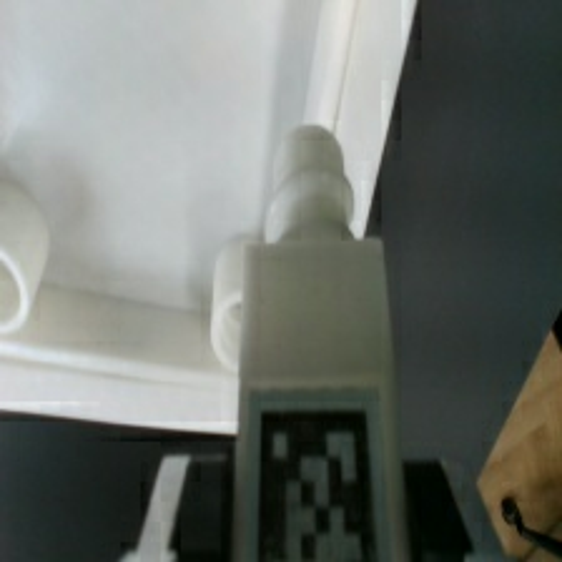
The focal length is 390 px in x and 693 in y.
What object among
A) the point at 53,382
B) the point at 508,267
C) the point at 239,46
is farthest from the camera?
the point at 508,267

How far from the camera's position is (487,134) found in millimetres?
197

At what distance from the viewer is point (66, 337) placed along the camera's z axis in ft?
0.652

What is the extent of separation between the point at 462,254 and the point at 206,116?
147mm

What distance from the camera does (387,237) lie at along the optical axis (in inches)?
8.53

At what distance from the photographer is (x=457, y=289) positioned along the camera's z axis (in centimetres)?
23.5

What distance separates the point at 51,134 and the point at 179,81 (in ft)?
0.200

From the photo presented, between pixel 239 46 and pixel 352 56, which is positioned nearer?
pixel 352 56

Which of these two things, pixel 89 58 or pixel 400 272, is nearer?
pixel 89 58

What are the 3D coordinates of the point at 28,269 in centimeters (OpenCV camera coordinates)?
(-11.8, -0.2, 18.3)

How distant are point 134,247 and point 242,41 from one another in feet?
0.277

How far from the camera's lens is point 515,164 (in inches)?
8.04

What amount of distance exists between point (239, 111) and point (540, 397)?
1850mm

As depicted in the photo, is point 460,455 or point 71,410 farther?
point 460,455

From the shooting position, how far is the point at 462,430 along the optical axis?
28.6 centimetres

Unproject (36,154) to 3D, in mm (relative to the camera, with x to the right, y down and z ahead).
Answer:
(-115, -32, 183)

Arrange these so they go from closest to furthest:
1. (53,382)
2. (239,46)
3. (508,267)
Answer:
(239,46) < (53,382) < (508,267)

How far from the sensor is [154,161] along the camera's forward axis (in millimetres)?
188

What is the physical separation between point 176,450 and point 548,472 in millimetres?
2100

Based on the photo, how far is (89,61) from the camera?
6.65 inches

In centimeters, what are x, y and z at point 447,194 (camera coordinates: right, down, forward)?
(8.6, -2.4, 20.9)

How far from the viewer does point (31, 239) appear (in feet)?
0.615

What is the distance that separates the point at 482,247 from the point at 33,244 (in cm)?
23.3
